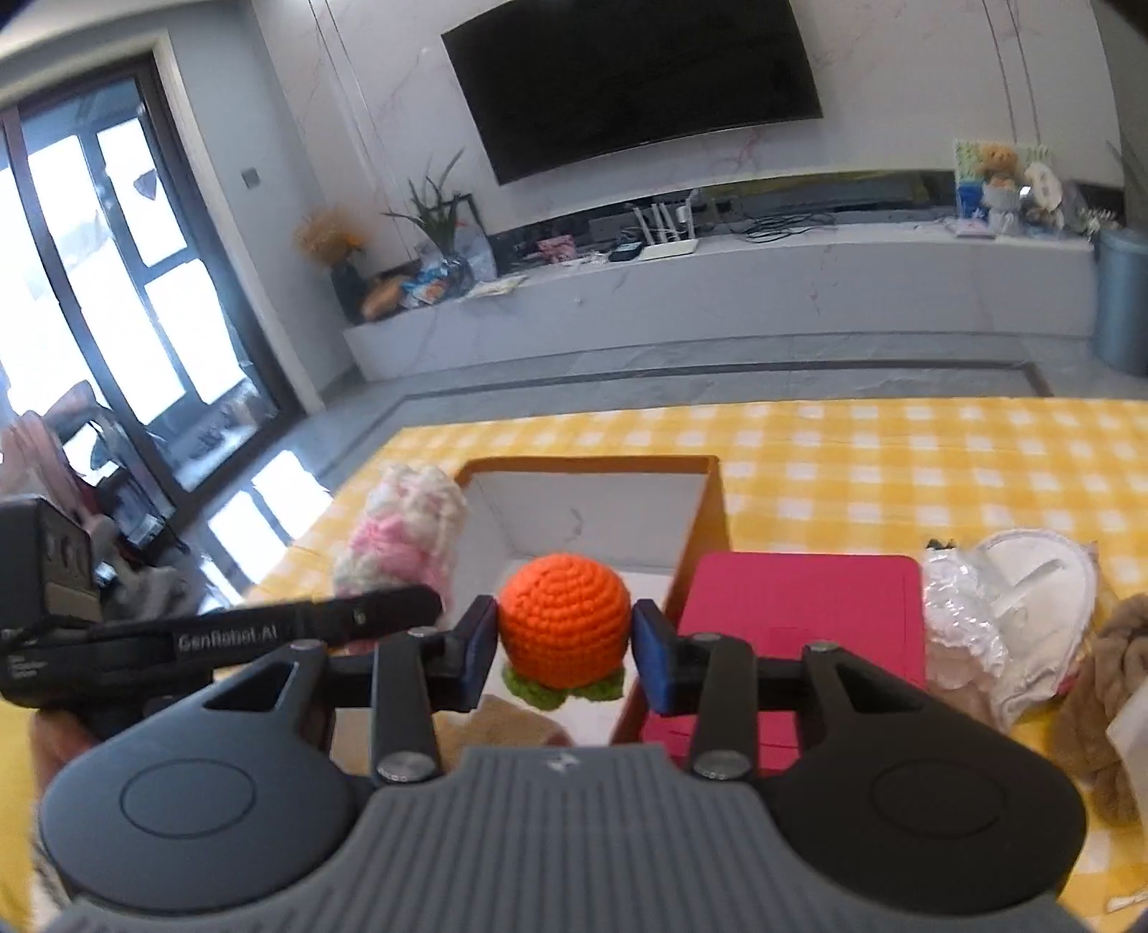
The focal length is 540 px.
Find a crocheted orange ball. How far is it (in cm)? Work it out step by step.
Location: (564, 610)
Edges: (564, 554), (564, 688)
Size in the image = 688 - 554 = 134 px
True size ~ 3.3 cm
Depth = focal length * true size / size in the image = 540 * 3.3 / 134 = 13.3 cm
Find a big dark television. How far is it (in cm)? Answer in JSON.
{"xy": [560, 82], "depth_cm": 144.2}
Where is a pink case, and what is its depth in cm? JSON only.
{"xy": [783, 603], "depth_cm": 23.2}
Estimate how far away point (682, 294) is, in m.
1.652
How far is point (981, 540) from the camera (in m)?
0.328
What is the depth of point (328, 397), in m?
2.588
